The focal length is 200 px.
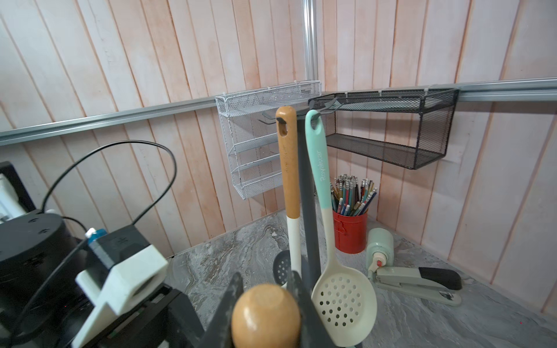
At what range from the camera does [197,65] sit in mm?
621

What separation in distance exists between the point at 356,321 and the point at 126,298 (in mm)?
315

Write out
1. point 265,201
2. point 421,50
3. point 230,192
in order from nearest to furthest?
point 421,50 → point 230,192 → point 265,201

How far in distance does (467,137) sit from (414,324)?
14.94 inches

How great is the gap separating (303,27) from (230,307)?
2.802 ft

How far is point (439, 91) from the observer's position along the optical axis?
1.276ft

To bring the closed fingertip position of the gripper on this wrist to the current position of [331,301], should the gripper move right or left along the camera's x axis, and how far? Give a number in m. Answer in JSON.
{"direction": "right", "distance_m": 0.098}

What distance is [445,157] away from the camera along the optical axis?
0.47 meters

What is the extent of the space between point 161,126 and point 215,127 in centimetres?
16.8

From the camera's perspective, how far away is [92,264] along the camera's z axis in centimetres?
13.6

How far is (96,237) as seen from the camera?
0.517ft

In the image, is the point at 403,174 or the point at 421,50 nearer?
the point at 421,50

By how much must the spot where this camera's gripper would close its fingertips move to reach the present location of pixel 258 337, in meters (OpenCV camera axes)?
(-0.003, -0.003, -0.035)

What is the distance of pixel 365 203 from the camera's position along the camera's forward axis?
19.17 inches

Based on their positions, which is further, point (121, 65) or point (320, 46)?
point (320, 46)

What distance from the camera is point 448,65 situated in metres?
0.42

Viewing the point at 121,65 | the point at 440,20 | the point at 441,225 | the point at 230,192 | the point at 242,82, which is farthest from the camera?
the point at 230,192

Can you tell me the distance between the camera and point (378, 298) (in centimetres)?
42.8

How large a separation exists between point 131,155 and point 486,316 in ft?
3.02

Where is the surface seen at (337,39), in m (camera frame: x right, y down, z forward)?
(0.234, -0.413, 0.649)

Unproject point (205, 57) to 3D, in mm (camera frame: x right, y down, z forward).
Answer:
(-198, -340, 623)

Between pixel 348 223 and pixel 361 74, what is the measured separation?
42.7 centimetres

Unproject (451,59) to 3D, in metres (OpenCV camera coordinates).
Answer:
(0.394, -0.224, 0.414)

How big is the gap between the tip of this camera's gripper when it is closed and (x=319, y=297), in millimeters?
254

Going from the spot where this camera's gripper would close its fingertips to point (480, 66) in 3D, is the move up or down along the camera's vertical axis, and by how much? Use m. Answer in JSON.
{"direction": "up", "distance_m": 0.242}

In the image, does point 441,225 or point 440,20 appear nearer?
point 440,20

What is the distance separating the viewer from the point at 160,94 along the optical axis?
0.60 m
